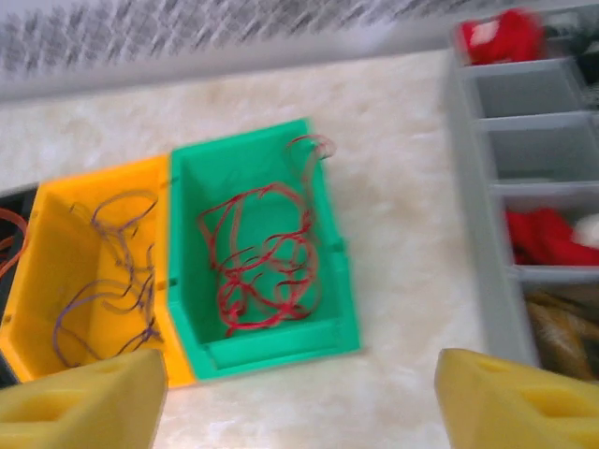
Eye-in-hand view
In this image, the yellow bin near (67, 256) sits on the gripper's left.
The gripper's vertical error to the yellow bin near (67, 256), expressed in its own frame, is 3.4 inches down.
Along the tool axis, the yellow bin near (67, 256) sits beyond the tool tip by 8.0 inches.
